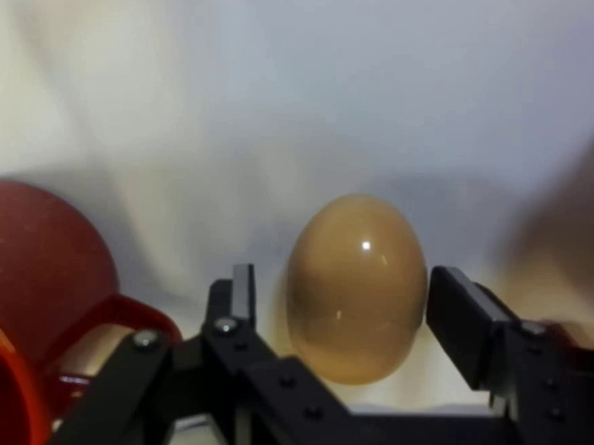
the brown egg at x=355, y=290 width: 4.6cm
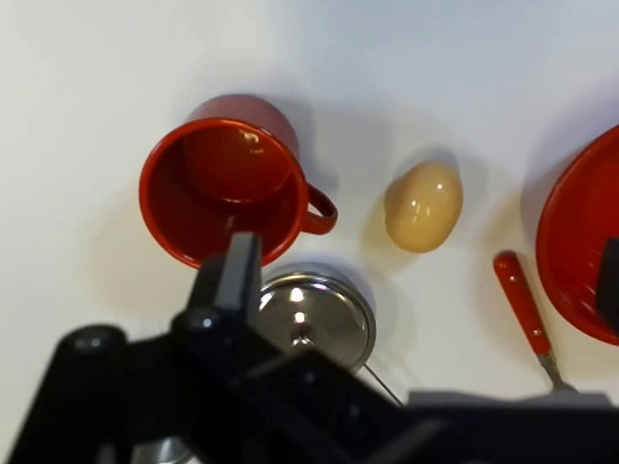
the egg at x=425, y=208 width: 5.8cm
